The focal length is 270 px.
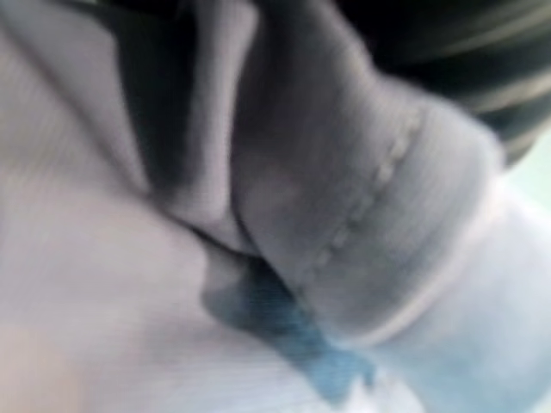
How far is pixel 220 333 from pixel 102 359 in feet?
0.079

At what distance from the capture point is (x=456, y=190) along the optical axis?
0.045 meters

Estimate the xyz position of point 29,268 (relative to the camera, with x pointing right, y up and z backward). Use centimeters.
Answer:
(-6.8, -1.3, -7.3)

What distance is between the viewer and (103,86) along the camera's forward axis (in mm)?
52

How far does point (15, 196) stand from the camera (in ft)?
0.202

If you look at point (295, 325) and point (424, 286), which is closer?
point (424, 286)

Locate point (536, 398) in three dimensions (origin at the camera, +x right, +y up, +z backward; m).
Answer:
(0.046, -0.032, -0.047)

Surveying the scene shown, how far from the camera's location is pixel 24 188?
0.063m

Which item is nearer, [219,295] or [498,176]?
[498,176]

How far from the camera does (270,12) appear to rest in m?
0.048

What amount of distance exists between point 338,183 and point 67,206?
55 millimetres

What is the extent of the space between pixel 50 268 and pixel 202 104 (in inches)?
1.94

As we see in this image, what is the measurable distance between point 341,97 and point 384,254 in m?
0.028

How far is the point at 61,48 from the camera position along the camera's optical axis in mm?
50

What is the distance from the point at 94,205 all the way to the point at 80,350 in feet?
0.098

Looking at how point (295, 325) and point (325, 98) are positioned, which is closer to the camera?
point (325, 98)

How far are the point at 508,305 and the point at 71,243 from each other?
85 millimetres

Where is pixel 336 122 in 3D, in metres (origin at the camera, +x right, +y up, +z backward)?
(0.009, 0.017, -0.046)

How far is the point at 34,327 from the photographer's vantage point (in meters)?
0.075

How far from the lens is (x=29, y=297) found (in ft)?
0.244

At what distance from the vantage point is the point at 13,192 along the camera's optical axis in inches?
2.39
